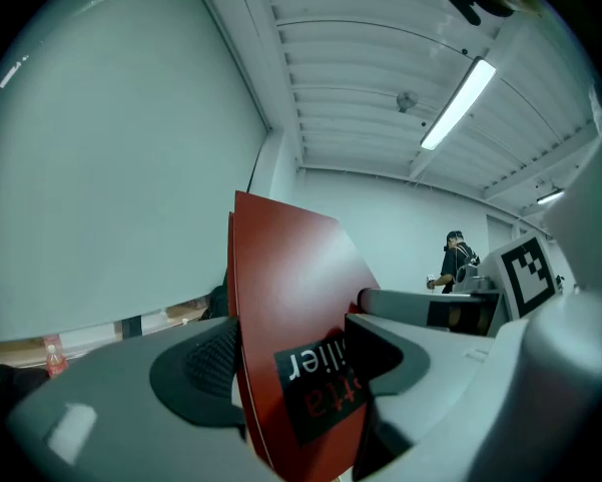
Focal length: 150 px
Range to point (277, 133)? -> The depth of point (277, 133) is 156.8 cm.
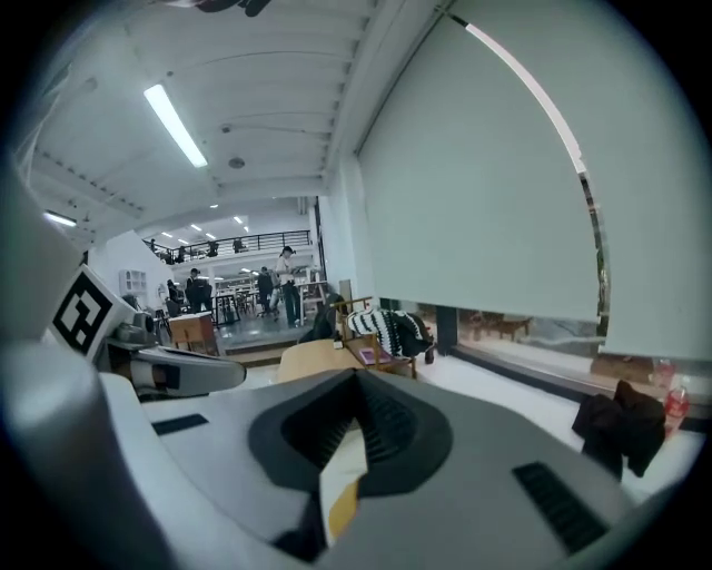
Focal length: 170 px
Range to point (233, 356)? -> The depth of point (233, 356) is 197.8 cm.
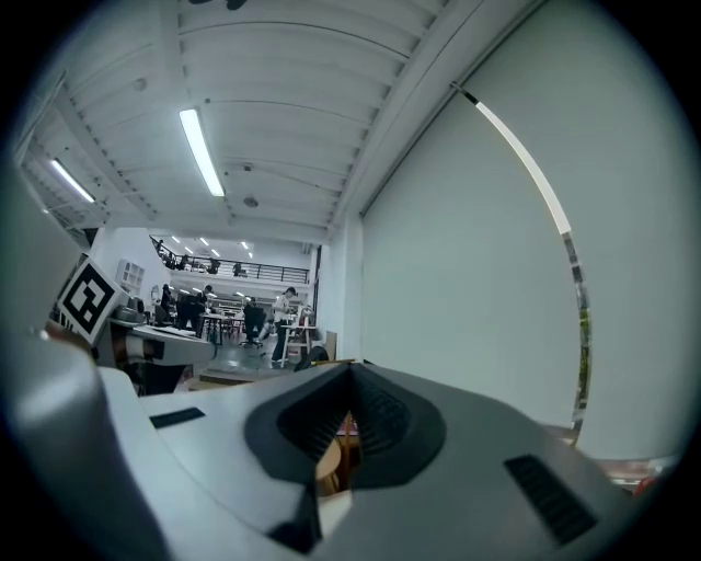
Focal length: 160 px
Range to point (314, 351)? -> The depth of point (314, 351) is 166.1 cm.
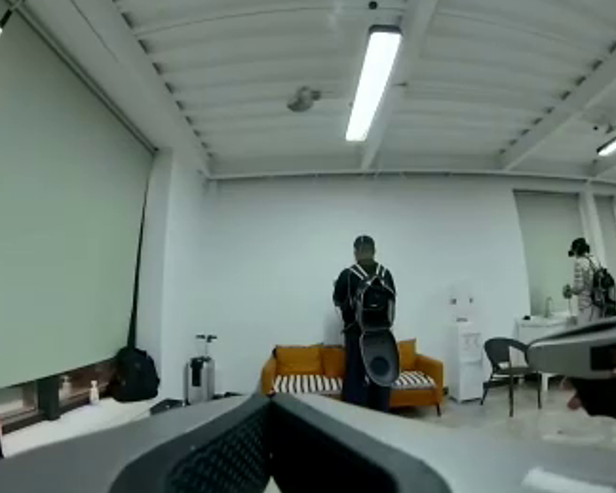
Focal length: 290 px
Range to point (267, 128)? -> The depth of point (267, 128) is 284.9 cm.
